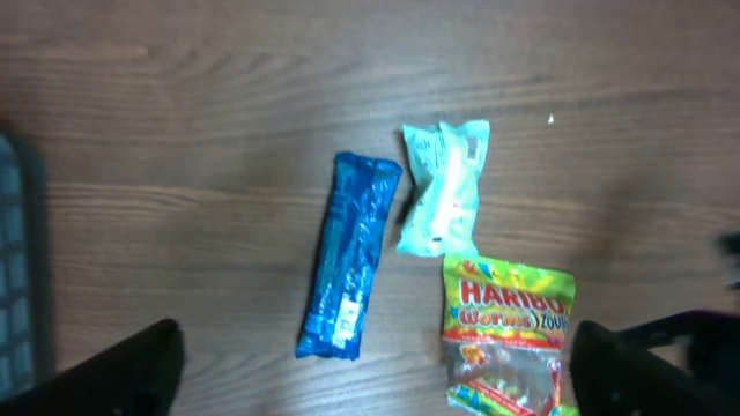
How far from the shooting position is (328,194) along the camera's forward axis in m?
0.36

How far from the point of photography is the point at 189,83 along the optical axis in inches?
13.02

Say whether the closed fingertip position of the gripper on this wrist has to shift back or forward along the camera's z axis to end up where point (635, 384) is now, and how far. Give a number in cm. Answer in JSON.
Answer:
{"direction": "back", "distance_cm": 2.8}

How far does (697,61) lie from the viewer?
384 millimetres

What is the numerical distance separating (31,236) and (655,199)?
597 millimetres

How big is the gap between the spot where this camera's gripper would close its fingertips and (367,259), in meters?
0.25

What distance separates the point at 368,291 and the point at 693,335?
0.779ft

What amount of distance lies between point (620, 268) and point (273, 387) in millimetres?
386

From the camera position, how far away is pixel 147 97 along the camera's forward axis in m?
0.33

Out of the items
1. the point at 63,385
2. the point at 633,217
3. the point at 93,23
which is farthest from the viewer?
the point at 633,217

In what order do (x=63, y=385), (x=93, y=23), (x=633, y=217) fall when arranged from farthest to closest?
(x=633, y=217), (x=93, y=23), (x=63, y=385)

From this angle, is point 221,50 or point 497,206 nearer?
point 221,50

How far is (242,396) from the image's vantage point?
0.37m

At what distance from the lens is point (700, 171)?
0.40 m

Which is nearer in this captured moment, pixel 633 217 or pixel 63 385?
pixel 63 385

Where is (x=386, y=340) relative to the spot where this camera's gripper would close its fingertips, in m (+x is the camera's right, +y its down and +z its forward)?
(0.016, 0.100, 0.286)

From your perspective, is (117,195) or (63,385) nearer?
(63,385)

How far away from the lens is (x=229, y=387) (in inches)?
14.51

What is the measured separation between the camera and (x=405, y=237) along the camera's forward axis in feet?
1.11

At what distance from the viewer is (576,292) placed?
39.9 centimetres

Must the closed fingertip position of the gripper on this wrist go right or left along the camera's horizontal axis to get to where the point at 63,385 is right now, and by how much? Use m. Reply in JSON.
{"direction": "left", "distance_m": 0.051}

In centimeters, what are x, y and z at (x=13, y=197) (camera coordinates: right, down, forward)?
(-26.8, -0.9, 27.7)

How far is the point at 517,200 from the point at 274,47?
27.4cm

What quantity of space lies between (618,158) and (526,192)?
4.15 inches

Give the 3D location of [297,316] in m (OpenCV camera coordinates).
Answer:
(-0.073, 0.105, 0.368)

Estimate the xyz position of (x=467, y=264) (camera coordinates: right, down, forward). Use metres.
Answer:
(0.094, 0.055, 0.371)

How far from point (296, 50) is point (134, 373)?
0.32 metres
